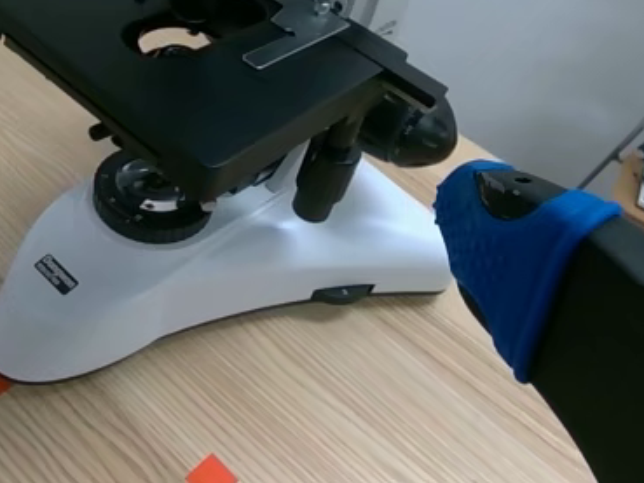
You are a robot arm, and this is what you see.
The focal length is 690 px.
- microscope (x, y): (222, 103)
- depth of the point at (452, 0): 53.6 inches
